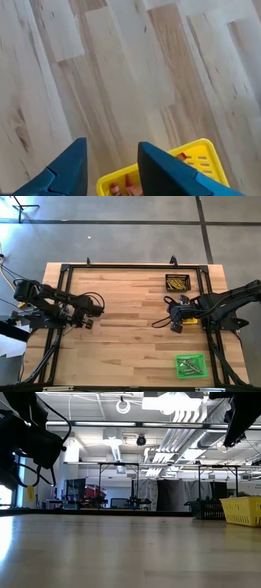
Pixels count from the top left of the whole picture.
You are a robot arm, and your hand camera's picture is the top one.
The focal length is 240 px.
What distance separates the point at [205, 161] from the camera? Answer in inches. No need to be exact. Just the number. 9
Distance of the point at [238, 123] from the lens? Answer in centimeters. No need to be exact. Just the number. 30
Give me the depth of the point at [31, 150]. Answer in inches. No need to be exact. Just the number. 10
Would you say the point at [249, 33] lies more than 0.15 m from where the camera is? yes
